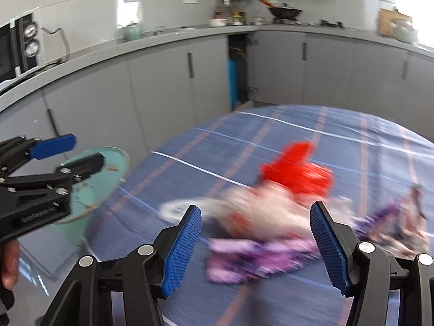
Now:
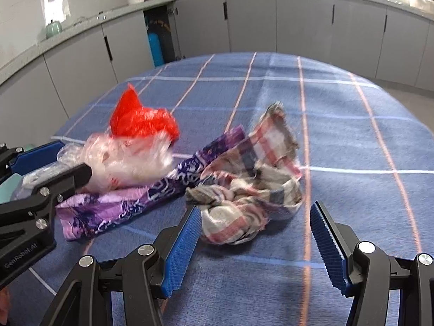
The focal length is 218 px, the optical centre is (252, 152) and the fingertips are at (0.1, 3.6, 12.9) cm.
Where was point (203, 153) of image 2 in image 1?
[372, 218]
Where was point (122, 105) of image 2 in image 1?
[288, 156]
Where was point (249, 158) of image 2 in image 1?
[397, 224]
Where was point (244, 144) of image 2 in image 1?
[394, 213]
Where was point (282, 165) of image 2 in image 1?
[413, 230]
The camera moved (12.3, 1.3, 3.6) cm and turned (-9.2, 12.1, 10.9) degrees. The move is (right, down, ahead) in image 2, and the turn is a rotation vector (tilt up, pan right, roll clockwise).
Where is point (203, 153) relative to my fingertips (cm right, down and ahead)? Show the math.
Match in image 1: (372, 218)
Lens distortion: too large to triangulate
Depth ≈ 17.4 cm
Right of the camera = (x − centre x) × depth / focal length = (203 − 252) × 17.4 / 218 = -3.9 cm
Down from the camera = (y − centre y) × depth / focal length = (153 − 152) × 17.4 / 218 = 0.1 cm
Offset = (right, down, depth) − fingertips = (-3.9, 0.1, 17.4) − (0.1, 3.6, 12.9) = (-4.0, -3.5, 4.5) cm
Is that point where the fingertips would close? no
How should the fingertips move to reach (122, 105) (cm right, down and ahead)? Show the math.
Match in image 1: (288, 156)
Lens distortion: too large to triangulate
Depth ≈ 19.3 cm
Right of the camera ≈ -13.6 cm
Down from the camera ≈ -4.8 cm
Offset = (right, down, depth) − fingertips = (-13.6, -4.8, 19.3) − (0.1, 3.6, 12.9) = (-13.7, -8.4, 6.4) cm
Is that point where the fingertips would close? no
